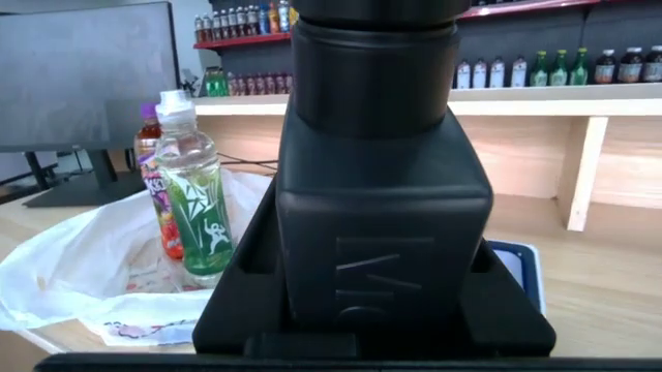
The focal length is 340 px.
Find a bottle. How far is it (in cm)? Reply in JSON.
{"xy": [187, 159], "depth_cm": 36.8}
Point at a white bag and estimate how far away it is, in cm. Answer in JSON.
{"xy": [90, 273], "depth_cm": 43.2}
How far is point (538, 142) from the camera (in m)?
0.544
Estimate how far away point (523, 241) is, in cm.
46.1
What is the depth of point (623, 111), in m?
0.409
